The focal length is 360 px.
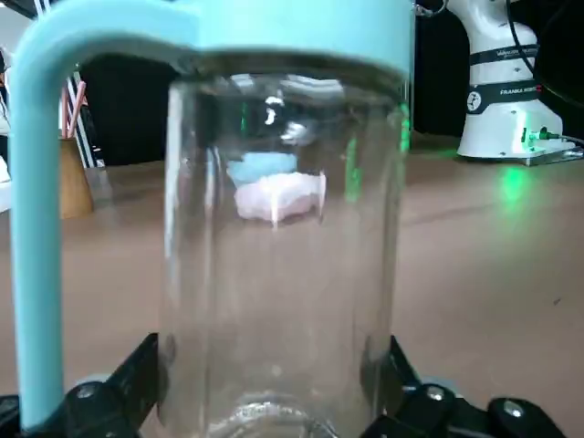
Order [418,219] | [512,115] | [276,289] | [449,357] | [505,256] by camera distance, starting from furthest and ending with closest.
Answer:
[512,115] → [418,219] → [505,256] → [449,357] → [276,289]

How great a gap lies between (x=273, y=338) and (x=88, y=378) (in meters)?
0.179

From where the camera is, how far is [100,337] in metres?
0.263

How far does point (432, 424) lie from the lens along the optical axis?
8.2cm

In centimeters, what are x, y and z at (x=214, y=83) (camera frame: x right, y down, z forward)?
(-2.1, -3.8, 9.6)

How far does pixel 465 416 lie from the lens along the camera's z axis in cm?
9.2

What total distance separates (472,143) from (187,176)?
0.735 meters

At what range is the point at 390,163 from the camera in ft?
0.361

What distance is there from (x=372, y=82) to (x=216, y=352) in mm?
93

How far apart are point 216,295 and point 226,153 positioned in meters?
0.042

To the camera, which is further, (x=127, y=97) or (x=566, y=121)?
(x=127, y=97)

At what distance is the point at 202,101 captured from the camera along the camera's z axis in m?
0.097

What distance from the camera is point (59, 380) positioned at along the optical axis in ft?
0.292

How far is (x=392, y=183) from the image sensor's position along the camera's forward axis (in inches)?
4.43

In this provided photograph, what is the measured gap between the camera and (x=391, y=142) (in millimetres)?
109

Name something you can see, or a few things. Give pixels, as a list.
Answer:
- glass jar (282, 265)

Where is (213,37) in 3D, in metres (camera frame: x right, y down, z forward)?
(-0.019, -0.044, 0.083)

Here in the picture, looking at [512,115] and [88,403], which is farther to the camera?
[512,115]
